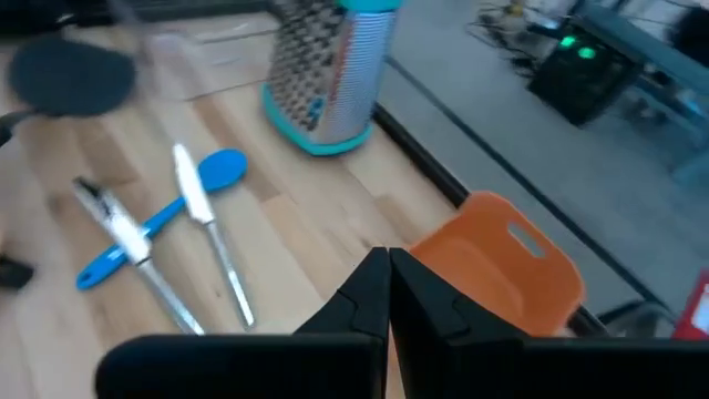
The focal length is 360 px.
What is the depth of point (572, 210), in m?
1.995
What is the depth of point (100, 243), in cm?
33.3
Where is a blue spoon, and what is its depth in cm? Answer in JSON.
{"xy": [223, 166], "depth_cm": 40.6}
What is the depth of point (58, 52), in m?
0.430
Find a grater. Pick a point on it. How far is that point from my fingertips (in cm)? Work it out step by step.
Where the fingertips would meet: pixel (390, 262), depth ≈ 10.9 cm
Grater: pixel (321, 88), depth ≈ 39.8 cm
Forward = object depth − fingertip depth = 39.8 − 10.9 = 28.9 cm
Right of the fingertips ≈ -4.8 cm
Down from the fingertips ≈ -14.3 cm
Distance = √(forward² + right² + down²) = √(28.9² + (-4.8)² + (-14.3)²) = 32.6 cm
